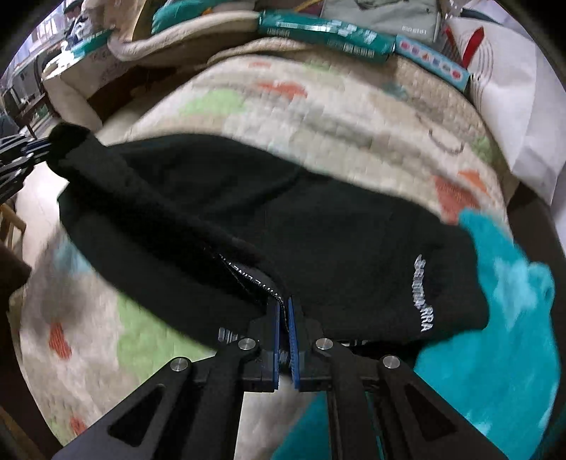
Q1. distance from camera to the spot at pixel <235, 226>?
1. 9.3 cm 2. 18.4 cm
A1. 2

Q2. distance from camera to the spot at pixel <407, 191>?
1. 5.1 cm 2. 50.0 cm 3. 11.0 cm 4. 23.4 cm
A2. 4

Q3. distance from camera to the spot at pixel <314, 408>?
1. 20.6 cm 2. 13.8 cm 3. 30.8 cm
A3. 2

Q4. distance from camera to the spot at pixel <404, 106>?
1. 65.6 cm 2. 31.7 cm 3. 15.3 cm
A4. 2

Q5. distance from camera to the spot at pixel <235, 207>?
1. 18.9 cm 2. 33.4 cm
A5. 1

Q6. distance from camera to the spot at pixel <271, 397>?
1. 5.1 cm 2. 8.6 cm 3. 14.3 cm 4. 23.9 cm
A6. 3

